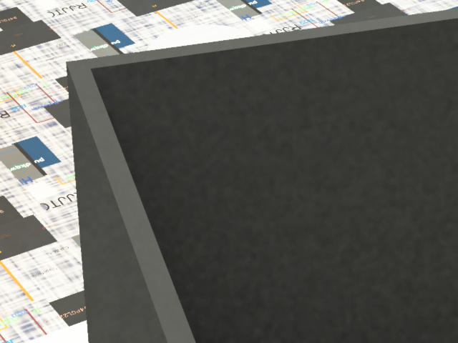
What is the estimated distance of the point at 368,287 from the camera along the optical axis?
0.65 metres

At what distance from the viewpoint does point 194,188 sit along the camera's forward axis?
0.61 m

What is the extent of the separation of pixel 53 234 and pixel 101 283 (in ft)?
4.92

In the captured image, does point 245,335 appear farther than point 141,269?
Yes

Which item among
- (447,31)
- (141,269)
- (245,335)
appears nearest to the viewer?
(141,269)

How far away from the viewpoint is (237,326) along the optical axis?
2.120 feet

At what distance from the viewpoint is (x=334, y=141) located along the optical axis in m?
0.61

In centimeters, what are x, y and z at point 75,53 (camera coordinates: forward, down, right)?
(244.6, -16.8, -21.9)

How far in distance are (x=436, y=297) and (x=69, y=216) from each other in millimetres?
1459

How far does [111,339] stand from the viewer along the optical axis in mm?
567

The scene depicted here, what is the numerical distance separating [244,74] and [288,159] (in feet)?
0.13

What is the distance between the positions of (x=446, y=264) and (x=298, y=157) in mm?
83

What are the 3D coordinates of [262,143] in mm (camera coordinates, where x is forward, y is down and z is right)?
(605, -10, 12)

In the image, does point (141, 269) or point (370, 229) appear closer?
point (141, 269)

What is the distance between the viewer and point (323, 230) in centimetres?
63.2

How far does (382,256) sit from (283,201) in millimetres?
50

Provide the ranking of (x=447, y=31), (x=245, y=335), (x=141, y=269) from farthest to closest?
1. (x=245, y=335)
2. (x=447, y=31)
3. (x=141, y=269)

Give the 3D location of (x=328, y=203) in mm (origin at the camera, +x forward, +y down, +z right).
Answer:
(627, 12, 36)

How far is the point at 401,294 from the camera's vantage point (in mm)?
658

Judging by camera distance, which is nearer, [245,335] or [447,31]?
[447,31]

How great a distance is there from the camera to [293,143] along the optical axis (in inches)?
23.98

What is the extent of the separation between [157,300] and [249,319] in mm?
186

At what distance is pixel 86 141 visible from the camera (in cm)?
55.5
